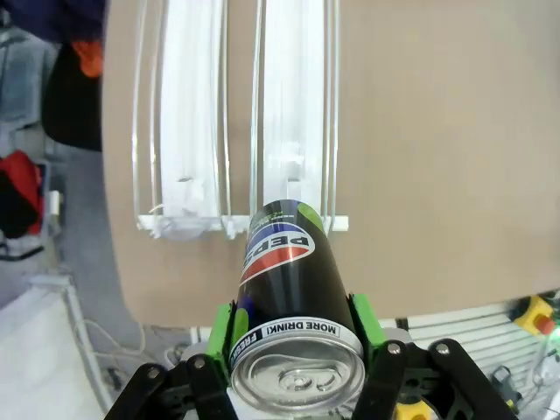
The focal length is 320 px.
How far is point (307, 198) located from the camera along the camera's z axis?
1.167 feet

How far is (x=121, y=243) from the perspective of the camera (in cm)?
37.1

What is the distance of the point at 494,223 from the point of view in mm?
372

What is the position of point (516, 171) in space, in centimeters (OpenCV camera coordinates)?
(33.0, -6.1, 35.6)

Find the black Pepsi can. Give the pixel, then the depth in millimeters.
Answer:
(290,280), 132 millimeters

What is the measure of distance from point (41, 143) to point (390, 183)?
154.7 centimetres

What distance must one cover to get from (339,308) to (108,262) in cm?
145.8

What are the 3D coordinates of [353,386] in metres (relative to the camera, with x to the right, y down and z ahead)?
(0.028, 0.067, 0.110)

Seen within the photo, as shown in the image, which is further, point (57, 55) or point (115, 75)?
point (57, 55)

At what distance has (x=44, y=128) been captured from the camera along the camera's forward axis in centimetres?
80.4

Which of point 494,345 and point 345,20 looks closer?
point 345,20

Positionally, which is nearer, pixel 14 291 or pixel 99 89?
pixel 99 89

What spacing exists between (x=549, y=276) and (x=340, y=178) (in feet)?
1.347

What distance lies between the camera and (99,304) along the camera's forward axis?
53.24 inches

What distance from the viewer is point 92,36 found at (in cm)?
69.3

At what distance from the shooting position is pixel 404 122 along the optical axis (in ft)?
1.127

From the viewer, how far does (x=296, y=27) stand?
12.23 inches

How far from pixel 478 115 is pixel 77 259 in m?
1.609
